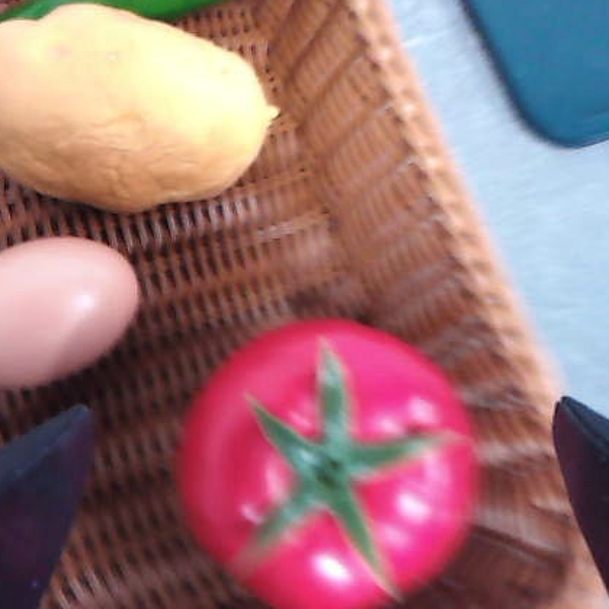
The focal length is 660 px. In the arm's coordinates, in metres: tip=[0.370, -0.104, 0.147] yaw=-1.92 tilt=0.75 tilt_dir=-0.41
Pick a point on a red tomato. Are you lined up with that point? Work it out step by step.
Red tomato: at (329, 467)
Spot straight below the gripper: (319, 448)
Error right in the image: about 0.003 m
Error up in the image: about -0.004 m
Image right, in the arm's axes = (cos(yaw), sin(yaw)) = (cos(-1.92), sin(-1.92)) = (-0.342, -0.940)
Image up, in the arm's axes = (-sin(yaw), cos(yaw)) = (0.940, -0.342)
Move = error right * image right + error up * image up = 0.003 * (-0.342, -0.940) + (-0.004) * (0.940, -0.342) = (-0.005, -0.001) m
New position = tip + move = (0.370, -0.104) + (-0.005, -0.001) = (0.365, -0.105) m
Distance to move = sqrt((-0.005)^2 + (-0.001)^2) = 0.005 m
Lined up (within 0.02 m)? 0.005 < 0.02, so yes
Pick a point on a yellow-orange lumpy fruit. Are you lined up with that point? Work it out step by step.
Yellow-orange lumpy fruit: at (117, 105)
Spot straight below the gripper: (319, 448)
Error right in the image: about -0.061 m
Error up in the image: about 0.101 m
Image right, in the arm's axes = (cos(yaw), sin(yaw)) = (cos(-1.92), sin(-1.92)) = (-0.342, -0.940)
Image up, in the arm's axes = (-sin(yaw), cos(yaw)) = (0.940, -0.342)
Move = error right * image right + error up * image up = -0.061 * (-0.342, -0.940) + 0.101 * (0.940, -0.342) = (0.116, 0.023) m
New position = tip + move = (0.370, -0.104) + (0.116, 0.023) = (0.486, -0.081) m
Distance to move = sqrt(0.116^2 + 0.023^2) = 0.118 m
Lined up (within 0.02 m)? 0.118 >= 0.02, so no
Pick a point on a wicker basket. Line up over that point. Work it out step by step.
Wicker basket: at (401, 189)
Spot straight below the gripper: (319, 448)
Error right in the image: about 0.029 m
Error up in the image: about 0.088 m
Image right, in the arm's axes = (cos(yaw), sin(yaw)) = (cos(-1.92), sin(-1.92)) = (-0.342, -0.940)
Image up, in the arm's axes = (-sin(yaw), cos(yaw)) = (0.940, -0.342)
Move = error right * image right + error up * image up = 0.029 * (-0.342, -0.940) + 0.088 * (0.940, -0.342) = (0.073, -0.057) m
New position = tip + move = (0.370, -0.104) + (0.073, -0.057) = (0.443, -0.161) m
Distance to move = sqrt(0.073^2 + (-0.057)^2) = 0.093 m
Lined up before moving (within 0.02 m)? 0.093 >= 0.02, so no
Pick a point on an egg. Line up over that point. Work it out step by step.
Egg: at (38, 311)
Spot straight below the gripper: (319, 448)
Error right in the image: about -0.084 m
Error up in the image: about 0.043 m
Image right, in the arm's axes = (cos(yaw), sin(yaw)) = (cos(-1.92), sin(-1.92)) = (-0.342, -0.940)
Image up, in the arm's axes = (-sin(yaw), cos(yaw)) = (0.940, -0.342)
Move = error right * image right + error up * image up = -0.084 * (-0.342, -0.940) + 0.043 * (0.940, -0.342) = (0.069, 0.064) m
New position = tip + move = (0.370, -0.104) + (0.069, 0.064) = (0.439, -0.040) m
Distance to move = sqrt(0.069^2 + 0.064^2) = 0.094 m
Lined up before moving (within 0.02 m)? 0.094 >= 0.02, so no
